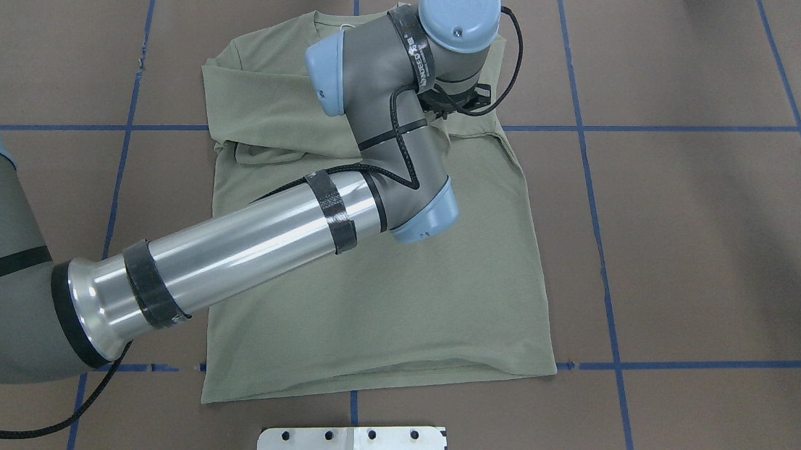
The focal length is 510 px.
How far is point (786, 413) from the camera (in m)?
0.743
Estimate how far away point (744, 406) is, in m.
0.743
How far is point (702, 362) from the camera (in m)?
0.765
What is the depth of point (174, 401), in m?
0.738
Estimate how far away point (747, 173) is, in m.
0.876
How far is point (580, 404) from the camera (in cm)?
74.0
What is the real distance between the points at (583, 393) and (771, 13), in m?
0.845
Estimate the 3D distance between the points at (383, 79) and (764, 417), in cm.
75.8
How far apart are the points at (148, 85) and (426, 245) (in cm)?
58.4
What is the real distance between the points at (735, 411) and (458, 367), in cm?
40.7
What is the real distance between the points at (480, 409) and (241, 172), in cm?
53.2
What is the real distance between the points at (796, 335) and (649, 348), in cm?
23.8
